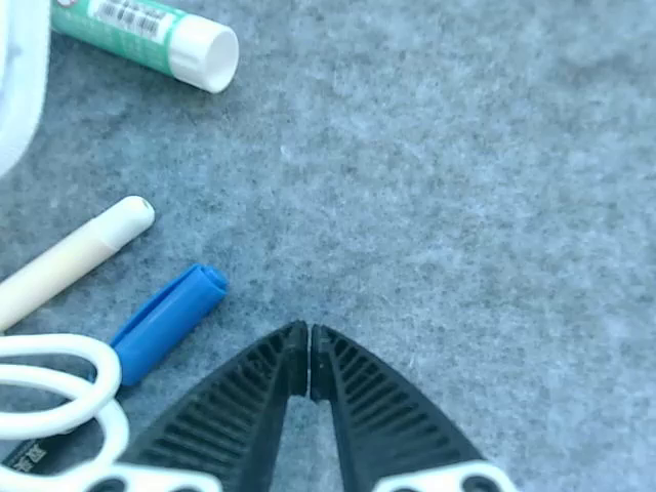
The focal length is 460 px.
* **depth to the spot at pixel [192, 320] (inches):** 5.3
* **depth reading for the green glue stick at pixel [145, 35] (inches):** 5.5
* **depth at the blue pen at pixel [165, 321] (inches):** 5.3
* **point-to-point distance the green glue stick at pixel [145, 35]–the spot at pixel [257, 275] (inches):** 3.1
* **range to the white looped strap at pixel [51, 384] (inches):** 5.1
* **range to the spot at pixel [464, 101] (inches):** 5.8
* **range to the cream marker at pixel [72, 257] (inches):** 5.5
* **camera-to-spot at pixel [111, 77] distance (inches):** 6.3
